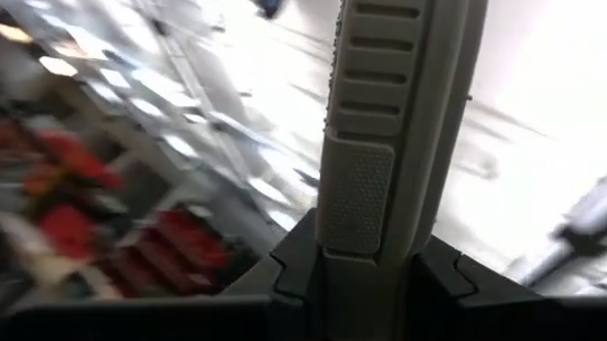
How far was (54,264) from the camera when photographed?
2.238m

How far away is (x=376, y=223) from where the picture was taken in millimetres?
75

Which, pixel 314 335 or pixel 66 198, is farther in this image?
pixel 66 198

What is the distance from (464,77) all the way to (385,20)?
0.060 ft

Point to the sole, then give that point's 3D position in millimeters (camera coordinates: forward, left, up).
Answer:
(356, 226), at (76, -11, -12)

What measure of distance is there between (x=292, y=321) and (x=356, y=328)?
0.041 metres

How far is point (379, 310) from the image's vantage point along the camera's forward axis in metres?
0.081

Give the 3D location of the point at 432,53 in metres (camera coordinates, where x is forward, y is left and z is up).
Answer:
(0.064, -0.024, 0.021)

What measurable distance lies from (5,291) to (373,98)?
3078 millimetres

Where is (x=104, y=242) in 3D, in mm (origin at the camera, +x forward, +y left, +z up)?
(2651, 1413, -511)

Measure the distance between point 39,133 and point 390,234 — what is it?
10.759 ft

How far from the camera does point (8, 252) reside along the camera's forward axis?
8.105 feet

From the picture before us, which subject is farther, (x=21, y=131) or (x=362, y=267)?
(x=21, y=131)

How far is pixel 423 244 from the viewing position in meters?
0.077

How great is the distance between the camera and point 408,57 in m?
0.065

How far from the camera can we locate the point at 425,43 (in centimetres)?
6.4

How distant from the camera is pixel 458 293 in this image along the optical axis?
59 millimetres
